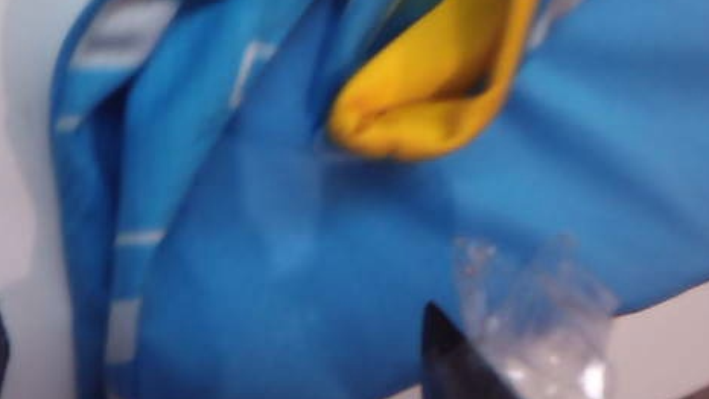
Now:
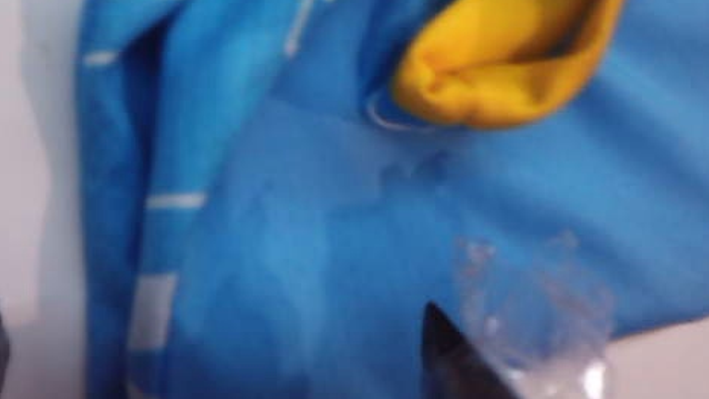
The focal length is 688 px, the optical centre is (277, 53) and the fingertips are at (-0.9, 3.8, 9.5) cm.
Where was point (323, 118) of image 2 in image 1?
[276, 152]
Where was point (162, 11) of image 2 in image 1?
[119, 81]
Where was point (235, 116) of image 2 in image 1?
[186, 164]
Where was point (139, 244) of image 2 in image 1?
[111, 274]
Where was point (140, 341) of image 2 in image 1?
[115, 356]
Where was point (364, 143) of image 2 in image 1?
[315, 171]
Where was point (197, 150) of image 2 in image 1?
[155, 194]
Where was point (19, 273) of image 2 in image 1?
[13, 293]
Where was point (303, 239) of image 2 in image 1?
[259, 260]
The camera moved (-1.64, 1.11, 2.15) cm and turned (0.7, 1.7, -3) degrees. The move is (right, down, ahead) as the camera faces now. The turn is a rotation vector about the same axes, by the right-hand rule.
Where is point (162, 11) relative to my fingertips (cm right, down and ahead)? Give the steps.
In image 1: (119, 81)
Lens distortion: small
With the camera's turn undone = (119, 81) rotated by (-0.7, -1.7, 3) degrees = (96, 81)
Parallax in y = 81 - 11 = 70 px
Pixels from centre = 81 - 53 = 28 px
Depth = (focal length · move down - pixels from centre · move ahead) / parallax = (688 · 1.11 - 28 · 2.15) / 70 = (763.68 - 60.2) / 70 = 703.48 / 70 = 10.0 cm
Right of the camera = (x - centre x) · depth / focal length = (162 - 277) · 10.0 / 688 = -1.7 cm
Down from the camera = (y - centre y) · depth / focal length = (11 - 53) · 10.0 / 688 = -0.6 cm
Offset = (right, down, depth) - fingertips = (-1.7, -0.6, 10.0) - (-0.9, 3.8, 9.5) = (-0.8, -4.4, 0.5) cm
If I closed now, would that point be between the fingertips? no
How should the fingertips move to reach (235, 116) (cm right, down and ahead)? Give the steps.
In image 1: (186, 164)
Lens distortion: small
With the camera's turn undone = (186, 164) rotated by (-0.7, -1.7, 3) degrees = (159, 168)
Parallax in x = 159 - 235 = -76 px
Pixels from centre = 159 - 277 = -118 px
Depth = (focal length · move right - pixels from centre · move ahead) / parallax = (688 · (-1.64) - (-118) · 2.15) / (-76) = (-1128.32 - (-253.7)) / (-76) = -874.62 / (-76) = 11.5 cm
Right of the camera = (x - centre x) · depth / focal length = (235 - 277) · 11.5 / 688 = -0.7 cm
Down from the camera = (y - centre y) · depth / focal length = (116 - 53) · 11.5 / 688 = 1.1 cm
Offset = (right, down, depth) - fingertips = (-0.7, 1.1, 11.5) - (-0.9, 3.8, 9.5) = (0.2, -2.7, 2.0) cm
If I closed now, would that point be between the fingertips? no
